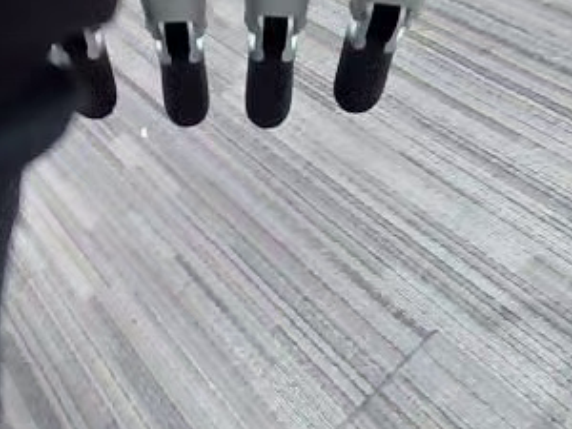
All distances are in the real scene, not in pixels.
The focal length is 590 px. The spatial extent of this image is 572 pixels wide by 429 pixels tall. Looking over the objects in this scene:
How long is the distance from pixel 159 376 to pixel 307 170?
31.9 cm

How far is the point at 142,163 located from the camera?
2.892 ft

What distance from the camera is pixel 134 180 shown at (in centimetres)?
86.7

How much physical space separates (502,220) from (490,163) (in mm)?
76

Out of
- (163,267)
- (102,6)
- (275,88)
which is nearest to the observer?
(102,6)

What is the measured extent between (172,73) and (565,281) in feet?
1.746

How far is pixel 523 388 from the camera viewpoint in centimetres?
57.7

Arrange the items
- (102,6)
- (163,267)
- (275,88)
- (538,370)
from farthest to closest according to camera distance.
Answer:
(163,267) > (538,370) > (275,88) > (102,6)

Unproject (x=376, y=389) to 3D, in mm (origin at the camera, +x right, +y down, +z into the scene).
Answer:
(94, 183, 615)

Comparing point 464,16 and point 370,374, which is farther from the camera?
point 464,16

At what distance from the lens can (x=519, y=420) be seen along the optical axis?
564mm

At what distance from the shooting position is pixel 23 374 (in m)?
0.762

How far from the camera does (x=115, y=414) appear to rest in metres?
0.696

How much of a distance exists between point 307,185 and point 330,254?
0.107 m

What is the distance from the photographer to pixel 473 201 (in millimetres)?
684

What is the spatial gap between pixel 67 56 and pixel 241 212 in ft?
2.031

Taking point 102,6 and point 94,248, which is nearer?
point 102,6

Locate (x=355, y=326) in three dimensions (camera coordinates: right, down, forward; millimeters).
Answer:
(76, 124, 654)

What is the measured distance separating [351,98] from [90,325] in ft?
2.200

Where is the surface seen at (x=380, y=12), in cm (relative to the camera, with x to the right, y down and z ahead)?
(2.3, -4.9, 15.0)

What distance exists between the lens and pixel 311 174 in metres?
0.775

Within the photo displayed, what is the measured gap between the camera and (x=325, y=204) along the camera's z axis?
74.4 centimetres

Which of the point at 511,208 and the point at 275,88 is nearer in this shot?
the point at 275,88
